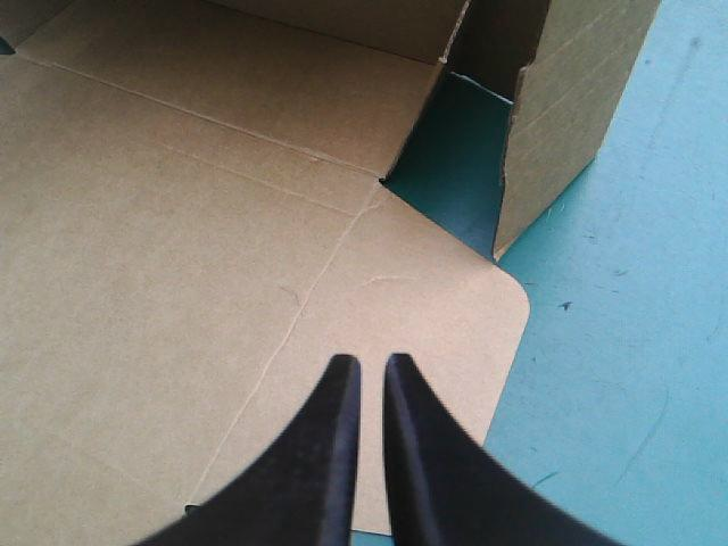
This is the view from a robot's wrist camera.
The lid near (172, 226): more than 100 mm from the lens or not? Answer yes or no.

yes

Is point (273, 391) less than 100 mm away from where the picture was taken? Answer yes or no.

no

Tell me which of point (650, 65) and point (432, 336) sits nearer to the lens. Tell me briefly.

Looks like point (432, 336).

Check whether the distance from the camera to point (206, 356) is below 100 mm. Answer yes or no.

no

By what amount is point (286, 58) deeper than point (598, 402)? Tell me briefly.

About 119 mm.

